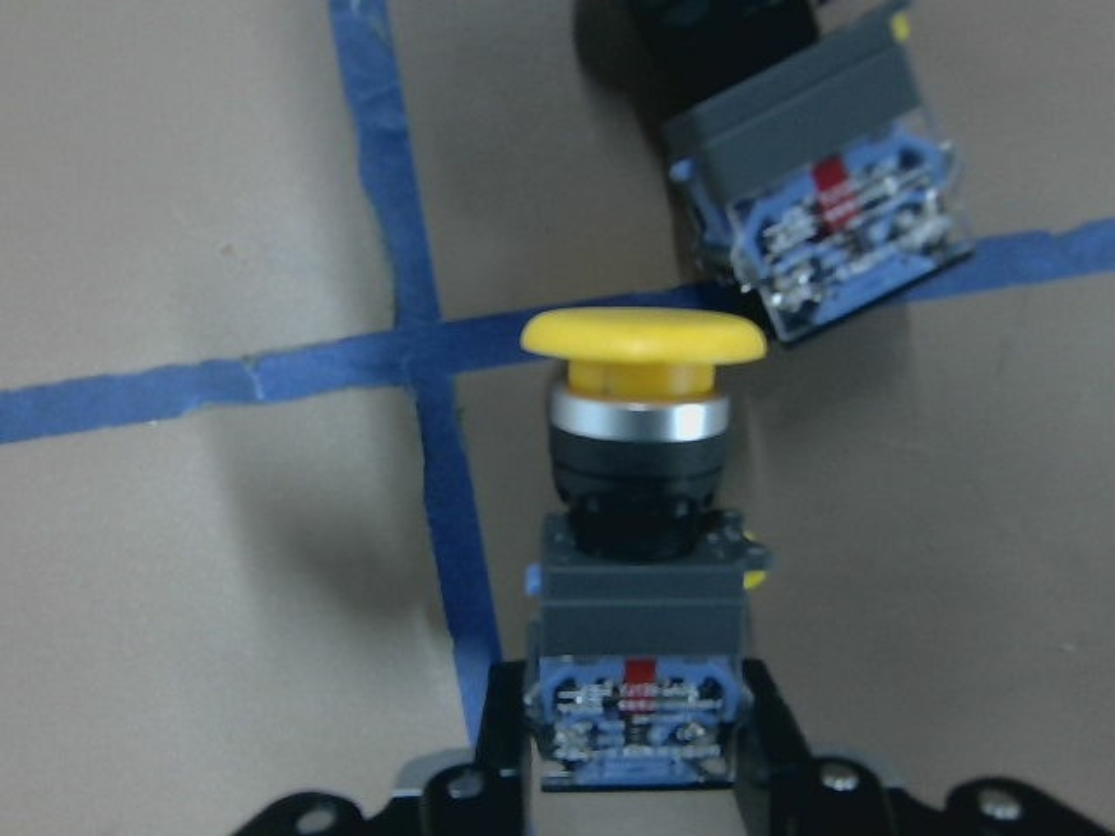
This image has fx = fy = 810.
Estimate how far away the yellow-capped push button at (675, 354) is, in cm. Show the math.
Real span ≈ 3.7 cm
Edges: (524, 349), (759, 357)
Span in pixels = √((759 - 524)² + (357 - 349)²) = 235 px
Depth = focal length · real span / span in pixels = 810 · 3.7 / 235 = 12.8 cm
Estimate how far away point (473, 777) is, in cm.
11.3
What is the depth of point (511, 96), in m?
0.15
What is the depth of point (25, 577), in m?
0.16
